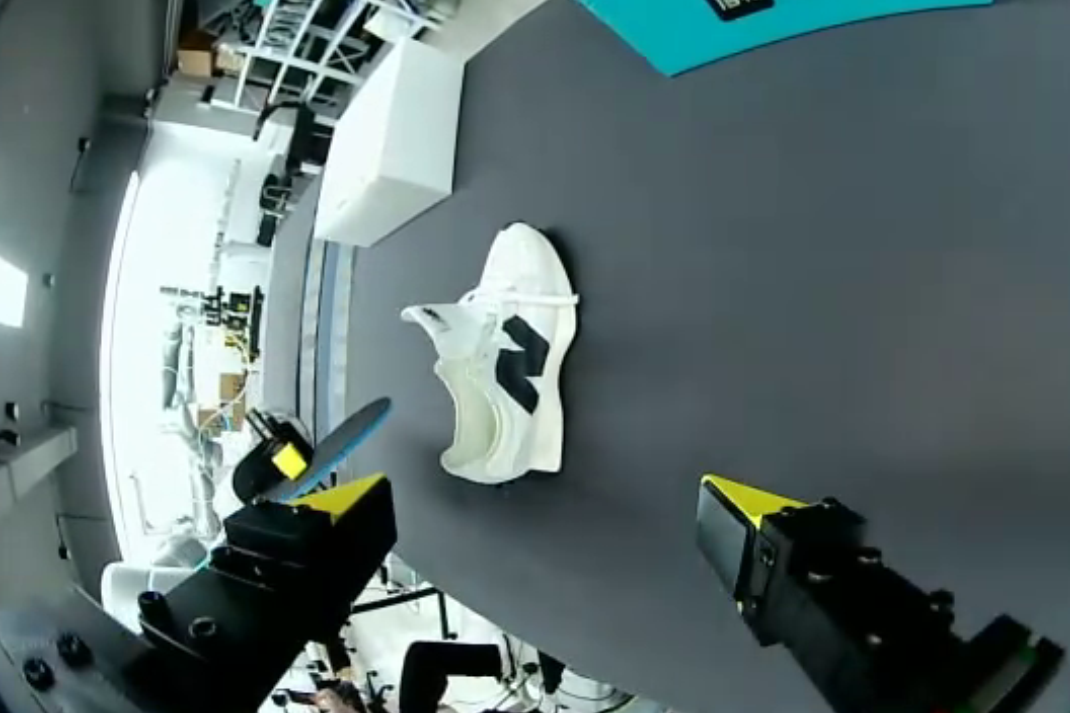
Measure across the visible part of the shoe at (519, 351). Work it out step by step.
Actual size ≈ 14.7 cm
Edge pixels: (436, 374), (571, 337)
Size in the image = √((571 − 436)² + (374 − 337)²) = 140 px
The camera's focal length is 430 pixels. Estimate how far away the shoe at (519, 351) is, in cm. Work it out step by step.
Distance = focal length × actual size / size in the image = 430 × 14.7 / 140 = 45.1 cm
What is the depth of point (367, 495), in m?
0.09
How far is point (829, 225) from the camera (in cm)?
27.9
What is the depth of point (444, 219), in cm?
68.6
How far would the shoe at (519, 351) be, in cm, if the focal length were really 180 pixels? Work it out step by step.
Distance = focal length × actual size / size in the image = 180 × 14.7 / 140 = 18.9 cm
